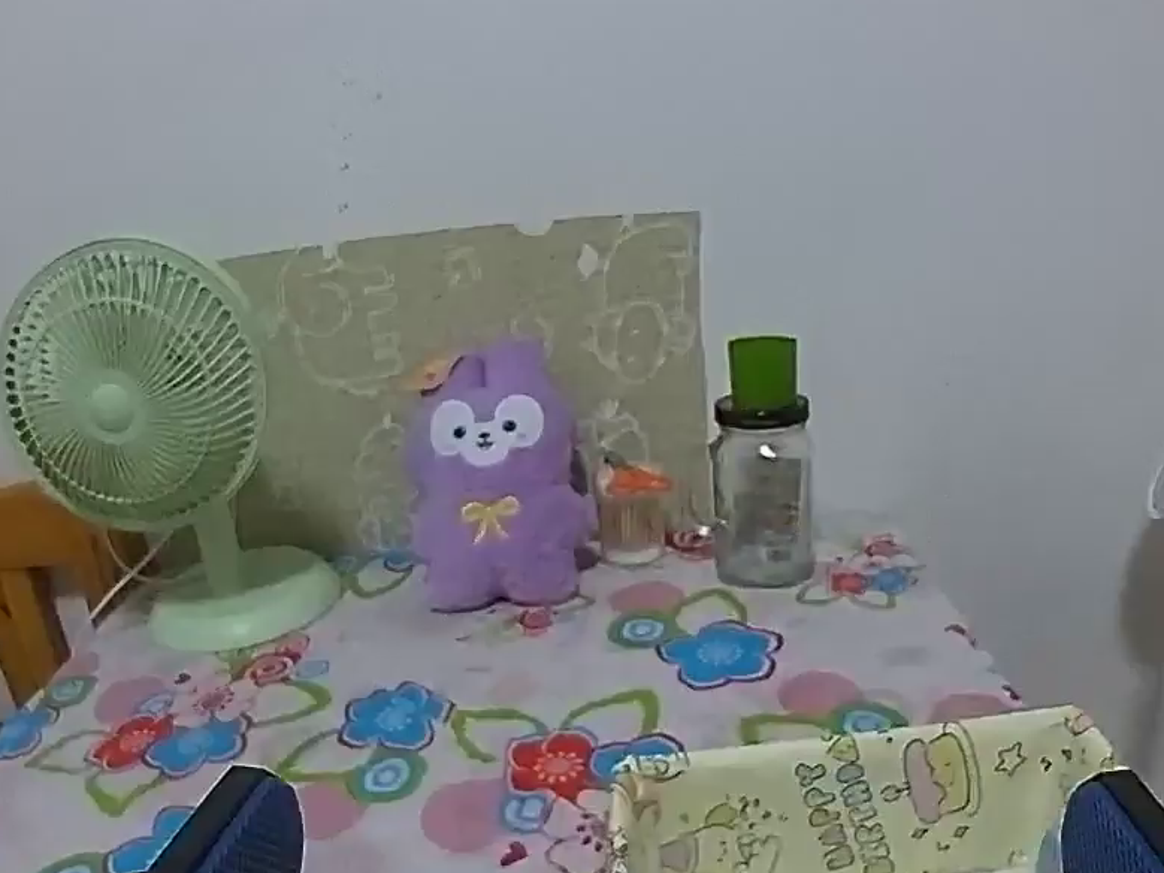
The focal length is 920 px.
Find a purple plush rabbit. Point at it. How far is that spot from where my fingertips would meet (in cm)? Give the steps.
Where the fingertips would meet: pixel (687, 769), depth ≈ 12.9 cm
Purple plush rabbit: pixel (501, 519), depth ≈ 69.5 cm
Ahead = object depth - fingertip depth = 69.5 - 12.9 = 56.6 cm
Right of the fingertips ≈ -13.7 cm
Down from the fingertips ≈ -3.4 cm
Straight-line distance = sqrt(ahead^2 + right^2 + down^2) = sqrt(56.6^2 + (-13.7)^2 + (-3.4)^2) = 58.3 cm
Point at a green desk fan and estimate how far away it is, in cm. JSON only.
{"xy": [127, 350], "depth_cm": 53.4}
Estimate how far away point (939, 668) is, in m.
0.587
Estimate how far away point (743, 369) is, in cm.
67.7
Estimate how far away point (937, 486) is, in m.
0.857
